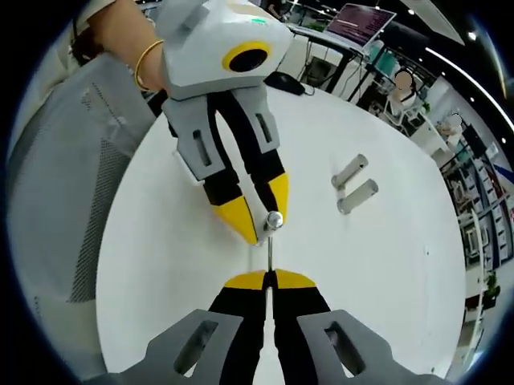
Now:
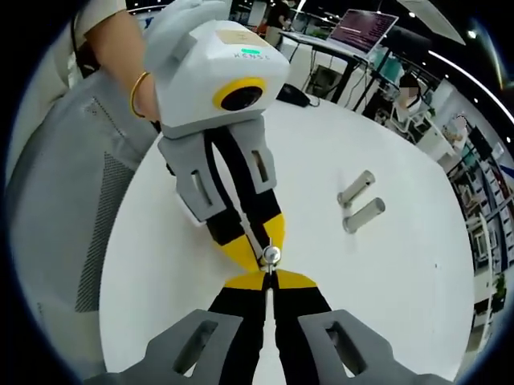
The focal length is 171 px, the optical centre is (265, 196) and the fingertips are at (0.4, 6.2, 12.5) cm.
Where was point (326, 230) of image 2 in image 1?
[321, 211]
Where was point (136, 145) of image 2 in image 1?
[132, 132]
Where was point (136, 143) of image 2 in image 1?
[133, 130]
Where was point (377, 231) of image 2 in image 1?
[370, 213]
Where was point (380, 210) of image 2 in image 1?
[373, 191]
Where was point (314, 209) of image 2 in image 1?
[309, 191]
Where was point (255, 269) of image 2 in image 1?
[254, 241]
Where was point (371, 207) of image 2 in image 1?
[365, 188]
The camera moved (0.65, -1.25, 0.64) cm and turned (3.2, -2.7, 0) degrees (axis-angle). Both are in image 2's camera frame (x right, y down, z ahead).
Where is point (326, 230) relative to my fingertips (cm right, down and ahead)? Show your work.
Match in image 1: (321, 211)
Lens distortion: too large to triangulate
Depth by eye ≈ 20.6 cm
Right of the camera ≈ 7.8 cm
Down from the camera ≈ 4.4 cm
From the fingertips = (right, down, depth) - fingertips = (7.8, 4.4, 20.6) - (0.4, 6.2, 12.5) = (7.4, -1.8, 8.1) cm
Would closing now pinch that exact spot? no
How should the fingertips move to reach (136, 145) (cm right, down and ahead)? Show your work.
Match in image 1: (132, 132)
Lens distortion: too large to triangulate
Depth by eye ≈ 20.2 cm
Right of the camera ≈ -20.3 cm
Down from the camera ≈ -8.0 cm
From the fingertips = (right, down, depth) - fingertips = (-20.3, -8.0, 20.2) - (0.4, 6.2, 12.5) = (-20.7, -14.2, 7.7) cm
Would closing now pinch that exact spot? no
